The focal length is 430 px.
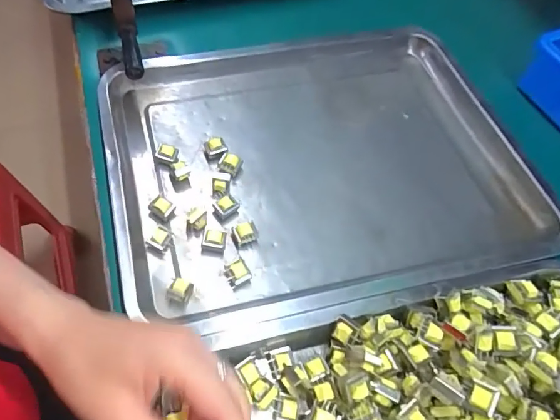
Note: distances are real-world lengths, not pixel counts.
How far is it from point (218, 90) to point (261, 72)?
5.3cm

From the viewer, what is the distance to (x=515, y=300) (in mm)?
376

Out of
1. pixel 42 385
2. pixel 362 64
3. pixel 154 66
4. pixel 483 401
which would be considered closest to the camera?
pixel 483 401

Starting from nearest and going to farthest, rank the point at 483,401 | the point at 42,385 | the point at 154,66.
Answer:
the point at 483,401 → the point at 42,385 → the point at 154,66

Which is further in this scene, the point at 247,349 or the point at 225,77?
the point at 225,77

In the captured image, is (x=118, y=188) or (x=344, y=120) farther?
(x=344, y=120)

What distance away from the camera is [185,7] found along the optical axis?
1.626 feet

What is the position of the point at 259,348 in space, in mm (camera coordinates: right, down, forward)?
(-18, 104, 329)

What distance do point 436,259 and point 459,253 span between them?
2.0 centimetres

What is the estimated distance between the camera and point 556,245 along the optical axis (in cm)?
40.3

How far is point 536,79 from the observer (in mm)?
482

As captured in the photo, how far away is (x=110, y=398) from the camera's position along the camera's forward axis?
8.30 inches

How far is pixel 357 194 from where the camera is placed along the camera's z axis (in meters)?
0.44

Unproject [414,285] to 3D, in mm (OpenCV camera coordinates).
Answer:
(104, 59, 370)

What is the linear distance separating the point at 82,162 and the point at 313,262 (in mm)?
1934

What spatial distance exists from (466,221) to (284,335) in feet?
0.69

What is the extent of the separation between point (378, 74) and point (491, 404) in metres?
0.34

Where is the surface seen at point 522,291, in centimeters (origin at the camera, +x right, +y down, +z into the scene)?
(18.5, 6.3, 37.5)

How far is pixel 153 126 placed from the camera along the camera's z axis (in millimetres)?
424

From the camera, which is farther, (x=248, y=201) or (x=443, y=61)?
(x=443, y=61)

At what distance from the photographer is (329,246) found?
398mm

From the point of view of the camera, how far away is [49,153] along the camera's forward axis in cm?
215.3

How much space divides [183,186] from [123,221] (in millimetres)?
77
